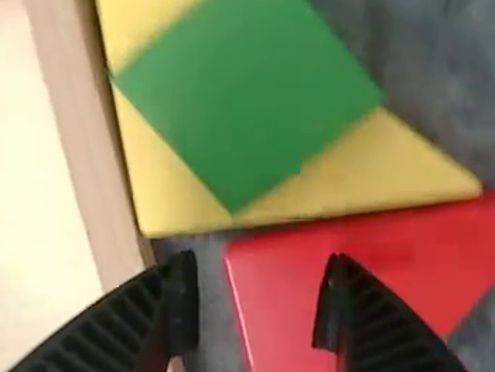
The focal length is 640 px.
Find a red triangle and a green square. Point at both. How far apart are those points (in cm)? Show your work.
Red triangle: at (440, 255), depth ≈ 13.0 cm
Green square: at (249, 85), depth ≈ 11.5 cm
Offset across the image ≈ 5.1 cm
Depth offset = 13.0 - 11.5 = 1.5 cm
Total distance = √(offset across the image² + depth offset²) = √(5.1² + 1.5²) = 5.3 cm
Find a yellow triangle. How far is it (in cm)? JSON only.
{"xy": [381, 166], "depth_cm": 12.6}
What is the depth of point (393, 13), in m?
0.13
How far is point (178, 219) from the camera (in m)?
0.13
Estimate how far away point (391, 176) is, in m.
0.13
